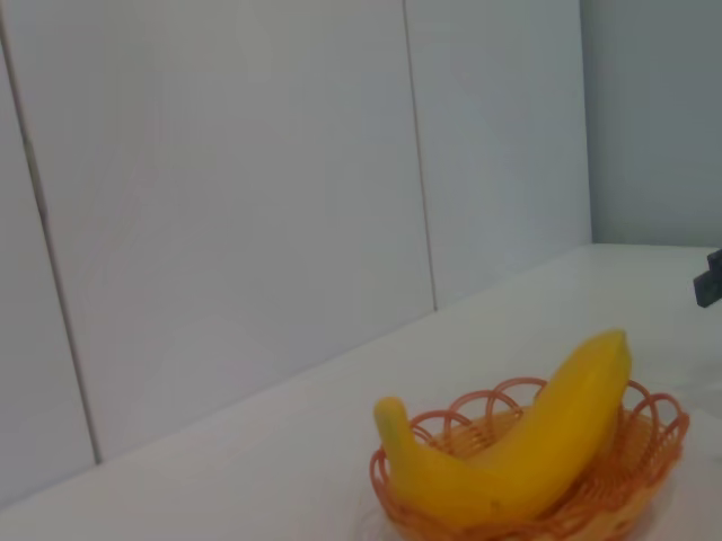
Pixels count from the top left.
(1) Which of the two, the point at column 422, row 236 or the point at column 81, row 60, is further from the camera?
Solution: the point at column 422, row 236
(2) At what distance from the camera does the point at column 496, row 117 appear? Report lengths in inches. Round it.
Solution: approximately 32 in
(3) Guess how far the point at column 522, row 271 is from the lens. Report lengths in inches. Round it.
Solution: approximately 34 in
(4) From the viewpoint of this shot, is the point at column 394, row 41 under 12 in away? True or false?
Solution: false
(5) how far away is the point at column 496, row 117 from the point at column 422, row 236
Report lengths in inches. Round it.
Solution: approximately 7 in
